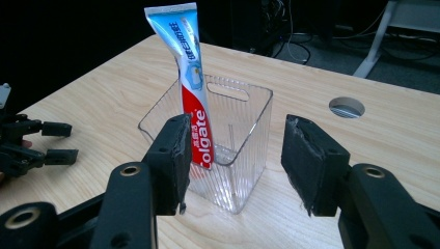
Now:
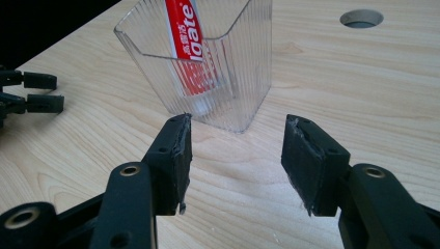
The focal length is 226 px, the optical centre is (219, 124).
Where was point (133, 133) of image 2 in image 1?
hidden
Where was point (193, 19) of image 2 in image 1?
[204, 120]
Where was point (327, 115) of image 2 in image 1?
hidden
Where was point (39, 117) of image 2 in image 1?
[52, 166]
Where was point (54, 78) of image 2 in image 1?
[69, 127]
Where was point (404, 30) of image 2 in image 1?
[380, 126]
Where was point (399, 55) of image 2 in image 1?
[374, 152]
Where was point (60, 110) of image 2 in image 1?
[73, 162]
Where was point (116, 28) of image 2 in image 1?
[141, 126]
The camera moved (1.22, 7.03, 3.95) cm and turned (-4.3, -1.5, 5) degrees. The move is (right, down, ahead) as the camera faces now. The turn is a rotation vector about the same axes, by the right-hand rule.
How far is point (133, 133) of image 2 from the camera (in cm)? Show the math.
In image 1: hidden, so can't triangulate
Depth ≈ 25.6 cm
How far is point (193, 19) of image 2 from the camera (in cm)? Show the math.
In image 1: (204, 120)
Lens distortion: small
Without the rotation = (204, 120) rotated by (4.3, 1.5, -5) degrees = (209, 104)
Disparity in y = 104 − 19 = 85 px
Pixels from centre = 104 − 124 = -20 px
Depth = (focal length × move down − pixels from centre × move ahead) ÷ disparity = (226 × 7.03 − (-20) × 3.95) ÷ 85 = (1588.78 − (-79)) ÷ 85 = 1667.78 ÷ 85 = 19.6 cm
